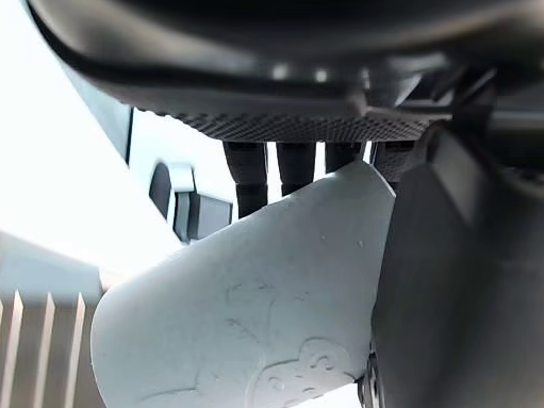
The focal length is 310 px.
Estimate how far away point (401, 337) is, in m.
0.063
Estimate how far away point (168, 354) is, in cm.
8.3
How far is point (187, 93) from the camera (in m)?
0.056
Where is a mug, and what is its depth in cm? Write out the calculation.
Pixel: (240, 321)
Edge pixels: (216, 232), (302, 402)
Apparent size = √((302 - 216)² + (402 - 232)²) = 191 px
Physical size ≈ 5.4 cm
Depth = focal length · physical size / apparent size = 310 · 5.4 / 191 = 8.8 cm
